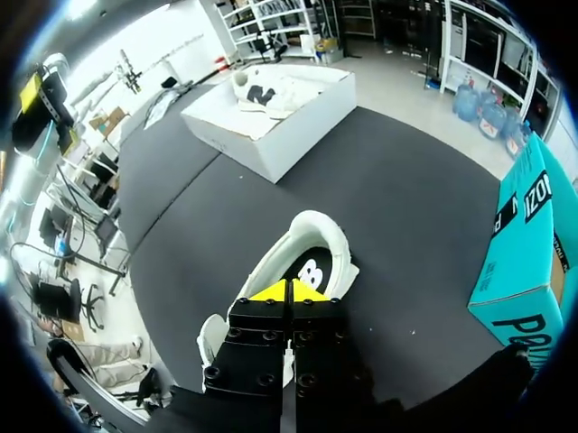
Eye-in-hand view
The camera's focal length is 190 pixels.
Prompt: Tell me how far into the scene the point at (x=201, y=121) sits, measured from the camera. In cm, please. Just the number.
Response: 34.8

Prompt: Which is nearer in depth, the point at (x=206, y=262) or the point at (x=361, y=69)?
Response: point at (x=206, y=262)

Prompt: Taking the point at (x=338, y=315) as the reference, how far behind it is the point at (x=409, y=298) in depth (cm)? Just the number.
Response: 12.2

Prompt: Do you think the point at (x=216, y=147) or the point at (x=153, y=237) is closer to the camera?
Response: point at (x=153, y=237)

